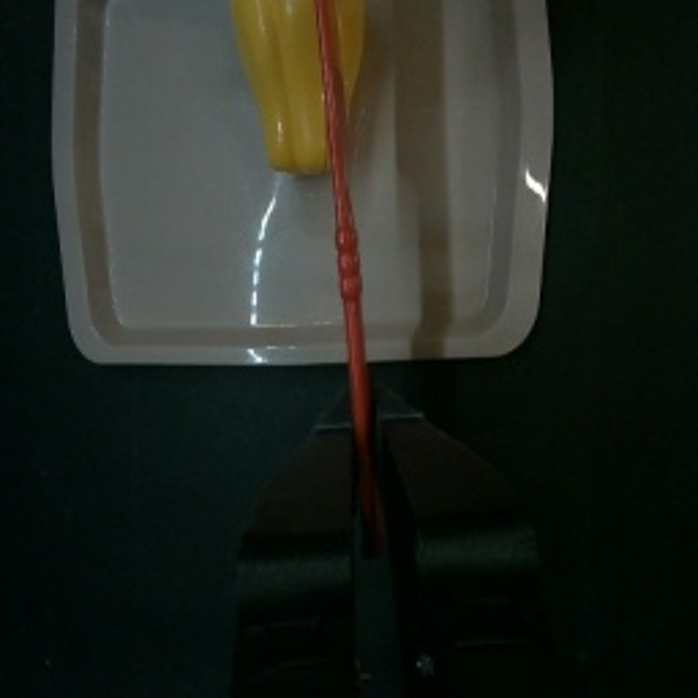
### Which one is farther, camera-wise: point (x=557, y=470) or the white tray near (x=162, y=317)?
white tray near (x=162, y=317)

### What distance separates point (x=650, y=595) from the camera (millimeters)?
166

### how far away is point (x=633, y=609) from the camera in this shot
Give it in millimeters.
168

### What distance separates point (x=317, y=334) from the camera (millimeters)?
182

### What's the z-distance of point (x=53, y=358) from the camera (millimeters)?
211

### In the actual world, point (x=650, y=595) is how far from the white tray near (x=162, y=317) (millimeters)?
223

